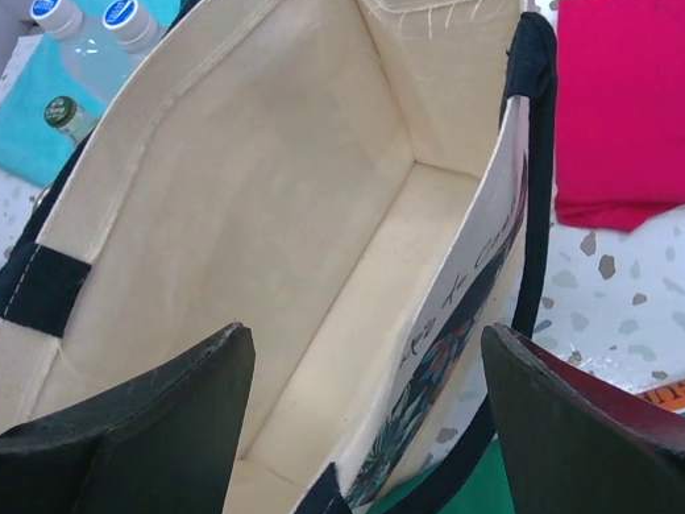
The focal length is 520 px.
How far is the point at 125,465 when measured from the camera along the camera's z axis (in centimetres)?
7.4

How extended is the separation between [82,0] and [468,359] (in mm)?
678

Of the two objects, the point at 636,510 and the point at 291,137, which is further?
the point at 291,137

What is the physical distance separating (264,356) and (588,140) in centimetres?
32.3

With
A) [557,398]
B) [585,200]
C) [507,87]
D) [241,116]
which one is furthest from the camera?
[585,200]

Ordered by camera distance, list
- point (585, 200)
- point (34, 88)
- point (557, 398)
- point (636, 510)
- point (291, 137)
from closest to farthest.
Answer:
point (636, 510), point (557, 398), point (291, 137), point (585, 200), point (34, 88)

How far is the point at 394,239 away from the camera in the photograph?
0.47m

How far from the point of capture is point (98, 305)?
0.26 meters

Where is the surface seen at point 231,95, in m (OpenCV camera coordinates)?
(-0.063, -0.092, 0.303)

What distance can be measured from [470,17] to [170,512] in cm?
26.1

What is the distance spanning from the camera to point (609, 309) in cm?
38.5

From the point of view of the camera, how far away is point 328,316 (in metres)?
0.46

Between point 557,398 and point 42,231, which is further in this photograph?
point 42,231

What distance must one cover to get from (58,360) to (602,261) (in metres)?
0.38

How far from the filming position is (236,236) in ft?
1.13

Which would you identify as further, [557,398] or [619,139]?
[619,139]

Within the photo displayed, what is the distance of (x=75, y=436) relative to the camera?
0.07 metres

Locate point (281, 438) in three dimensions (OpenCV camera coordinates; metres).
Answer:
(-0.051, 0.153, 0.435)

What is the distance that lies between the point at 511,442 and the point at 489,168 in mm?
102

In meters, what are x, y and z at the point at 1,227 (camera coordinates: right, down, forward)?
(-0.418, -0.036, 0.656)

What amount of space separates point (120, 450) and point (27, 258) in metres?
0.20

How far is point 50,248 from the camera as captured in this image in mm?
246

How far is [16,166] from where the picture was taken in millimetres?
653
